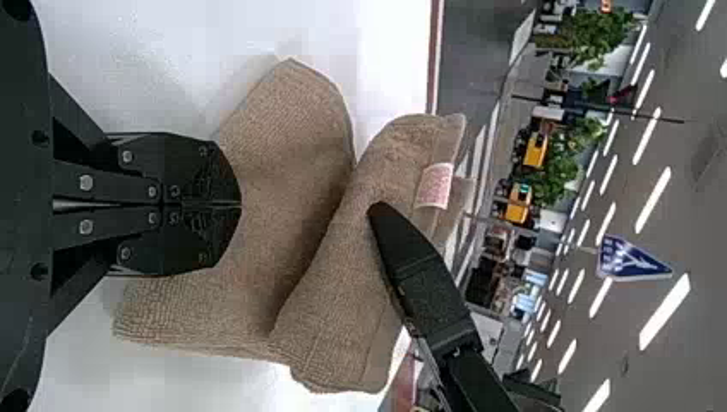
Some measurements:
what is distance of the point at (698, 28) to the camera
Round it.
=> Estimated at 637cm.
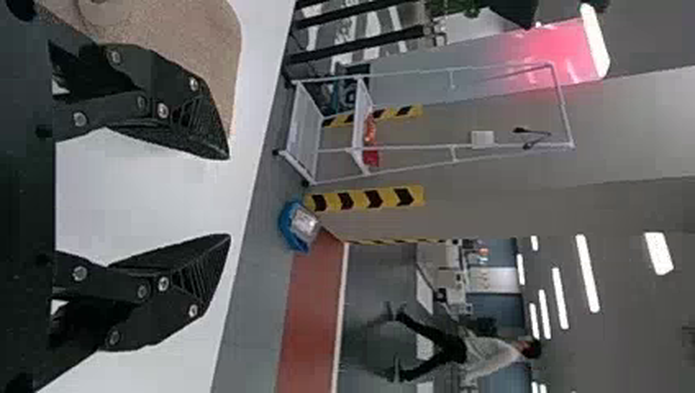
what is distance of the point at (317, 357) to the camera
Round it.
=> Estimated at 251cm.
